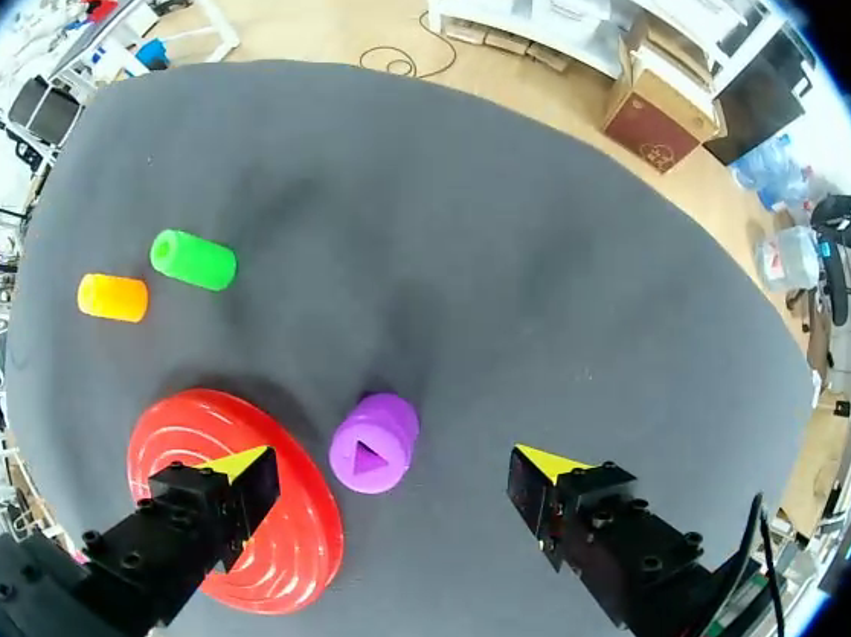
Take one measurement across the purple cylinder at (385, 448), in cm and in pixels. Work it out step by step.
Actual size ≈ 3.2 cm
Endpoints: (340, 425), (411, 461)
Apparent size = √((411 - 340)² + (461 - 425)²) = 80 px
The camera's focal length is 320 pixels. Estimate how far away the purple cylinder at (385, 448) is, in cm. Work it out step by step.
Depth = focal length × actual size / apparent size = 320 × 3.2 / 80 = 12.8 cm
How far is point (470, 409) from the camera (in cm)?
16.4
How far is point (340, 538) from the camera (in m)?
0.169
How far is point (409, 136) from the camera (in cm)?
16.9
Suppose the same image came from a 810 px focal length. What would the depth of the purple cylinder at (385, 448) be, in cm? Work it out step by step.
Depth = focal length × actual size / apparent size = 810 × 3.2 / 80 = 32.4 cm
